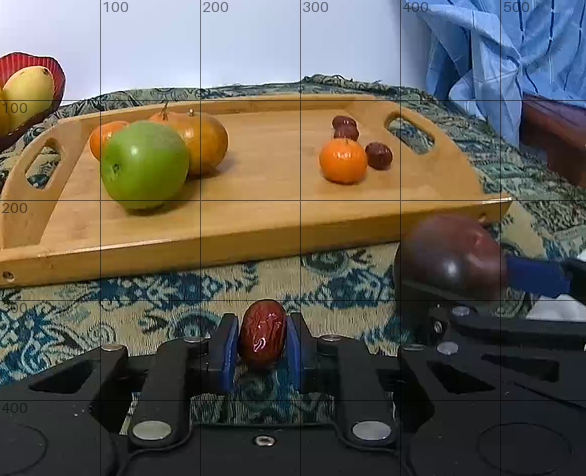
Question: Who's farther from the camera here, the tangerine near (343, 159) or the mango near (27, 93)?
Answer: the mango

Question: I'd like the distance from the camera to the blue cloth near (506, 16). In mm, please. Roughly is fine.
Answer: 610 millimetres

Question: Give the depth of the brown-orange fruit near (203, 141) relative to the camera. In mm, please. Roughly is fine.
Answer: 261 millimetres

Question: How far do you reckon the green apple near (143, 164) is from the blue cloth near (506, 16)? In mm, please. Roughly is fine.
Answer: 813 millimetres

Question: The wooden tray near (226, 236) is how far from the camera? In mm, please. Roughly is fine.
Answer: 203 millimetres

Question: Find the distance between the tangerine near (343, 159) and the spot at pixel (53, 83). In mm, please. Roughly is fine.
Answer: 417 millimetres

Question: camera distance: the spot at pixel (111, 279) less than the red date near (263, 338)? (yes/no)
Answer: no

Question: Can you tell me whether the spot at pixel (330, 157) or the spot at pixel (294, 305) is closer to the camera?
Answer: the spot at pixel (294, 305)

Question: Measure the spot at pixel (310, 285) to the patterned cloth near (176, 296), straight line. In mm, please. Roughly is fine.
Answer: 77 millimetres

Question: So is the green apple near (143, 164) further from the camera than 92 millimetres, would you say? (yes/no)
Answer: yes

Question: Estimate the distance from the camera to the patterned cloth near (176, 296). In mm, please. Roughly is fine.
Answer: 201 millimetres

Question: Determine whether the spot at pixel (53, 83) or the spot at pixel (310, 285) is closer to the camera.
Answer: the spot at pixel (310, 285)

